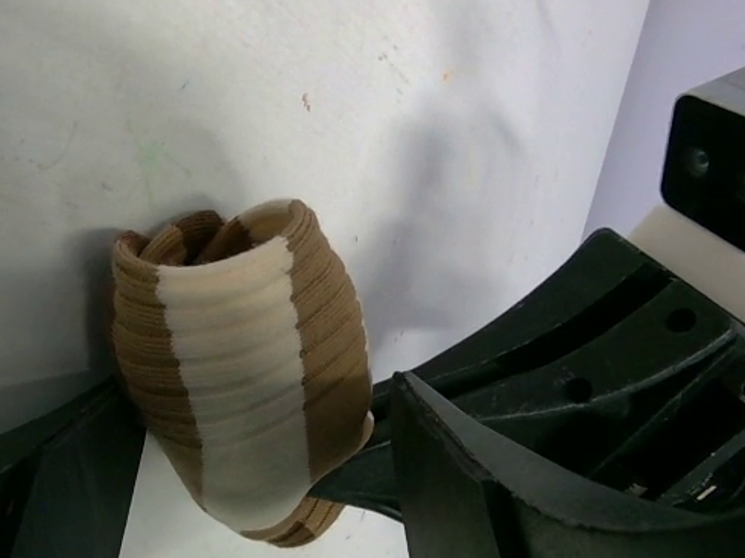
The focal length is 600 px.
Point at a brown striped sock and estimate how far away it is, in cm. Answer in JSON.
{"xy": [239, 336], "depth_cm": 12.0}
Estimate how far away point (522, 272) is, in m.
0.478
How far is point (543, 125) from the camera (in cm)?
41.1
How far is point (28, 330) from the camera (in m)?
0.123
